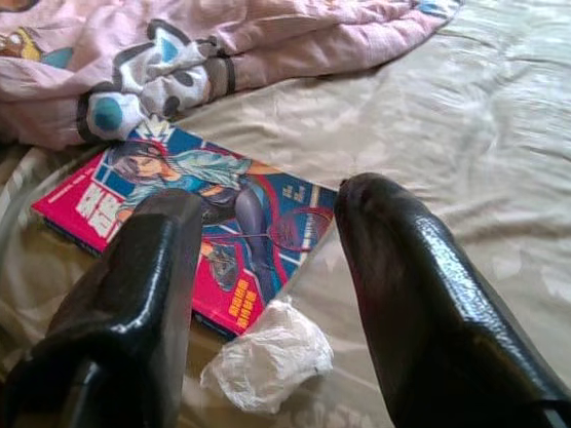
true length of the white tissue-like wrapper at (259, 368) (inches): 2.9
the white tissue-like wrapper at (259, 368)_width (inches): 1.8
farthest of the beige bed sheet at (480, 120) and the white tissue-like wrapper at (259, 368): beige bed sheet
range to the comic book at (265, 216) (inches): 13.3
